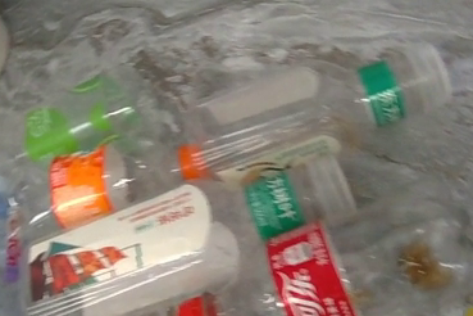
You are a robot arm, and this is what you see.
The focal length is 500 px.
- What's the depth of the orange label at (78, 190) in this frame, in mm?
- 347 millimetres
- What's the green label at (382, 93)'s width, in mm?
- 21 millimetres
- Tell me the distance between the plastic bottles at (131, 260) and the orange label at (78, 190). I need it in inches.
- 3.4 inches
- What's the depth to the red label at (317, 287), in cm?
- 23.9 centimetres
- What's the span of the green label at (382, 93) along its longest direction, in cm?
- 3.8 centimetres
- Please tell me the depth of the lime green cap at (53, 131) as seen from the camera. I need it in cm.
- 38.0 centimetres
